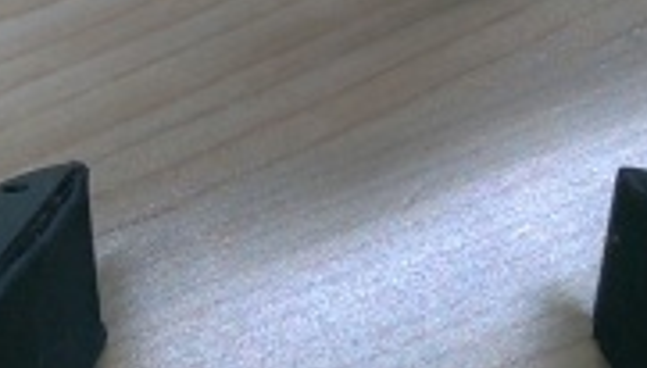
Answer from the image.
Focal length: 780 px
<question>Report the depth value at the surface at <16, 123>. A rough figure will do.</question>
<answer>~12 centimeters</answer>
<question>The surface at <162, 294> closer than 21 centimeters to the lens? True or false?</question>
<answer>true</answer>
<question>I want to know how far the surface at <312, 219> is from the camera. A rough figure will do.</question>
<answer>~11 centimeters</answer>
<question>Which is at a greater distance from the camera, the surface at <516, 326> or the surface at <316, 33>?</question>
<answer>the surface at <316, 33></answer>
